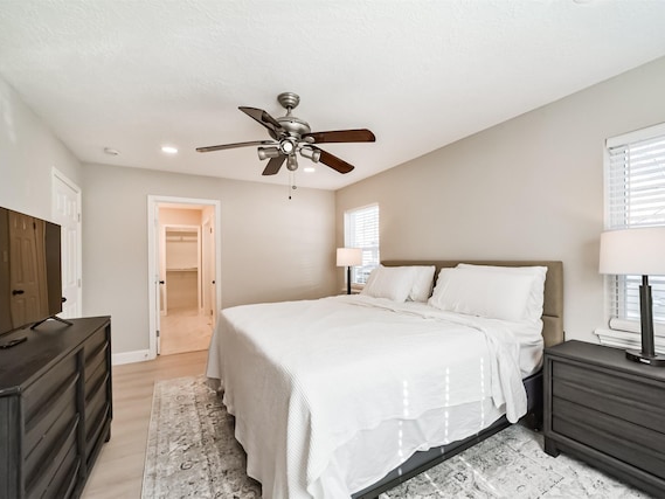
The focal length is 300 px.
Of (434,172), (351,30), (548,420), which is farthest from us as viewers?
(434,172)

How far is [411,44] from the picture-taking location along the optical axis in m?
1.75

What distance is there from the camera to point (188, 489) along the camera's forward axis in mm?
1710

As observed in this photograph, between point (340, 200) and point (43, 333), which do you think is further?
point (340, 200)

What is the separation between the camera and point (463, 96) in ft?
7.70

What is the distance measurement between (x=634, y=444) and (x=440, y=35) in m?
2.47

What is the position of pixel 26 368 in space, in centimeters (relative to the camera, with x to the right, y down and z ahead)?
(-119, 46, 115)

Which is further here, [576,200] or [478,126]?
[478,126]

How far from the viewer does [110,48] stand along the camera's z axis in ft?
5.65

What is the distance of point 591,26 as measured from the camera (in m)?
1.66

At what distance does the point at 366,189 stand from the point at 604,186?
9.60ft

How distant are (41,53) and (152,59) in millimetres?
606

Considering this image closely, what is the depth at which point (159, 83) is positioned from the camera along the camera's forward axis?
209 cm

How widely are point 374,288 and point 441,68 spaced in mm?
2362

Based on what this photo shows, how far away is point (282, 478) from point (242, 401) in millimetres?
712

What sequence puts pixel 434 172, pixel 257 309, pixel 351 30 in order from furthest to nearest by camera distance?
pixel 434 172
pixel 257 309
pixel 351 30

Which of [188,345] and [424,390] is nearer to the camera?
[424,390]

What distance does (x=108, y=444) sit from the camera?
2.12 meters

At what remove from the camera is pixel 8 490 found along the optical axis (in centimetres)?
99

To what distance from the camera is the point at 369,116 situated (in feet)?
8.64

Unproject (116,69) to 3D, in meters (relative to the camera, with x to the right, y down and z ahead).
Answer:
(-1.39, -1.15, 1.92)

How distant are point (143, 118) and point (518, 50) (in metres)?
2.87

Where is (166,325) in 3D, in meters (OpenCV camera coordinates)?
(-3.31, 1.51, 5.98)
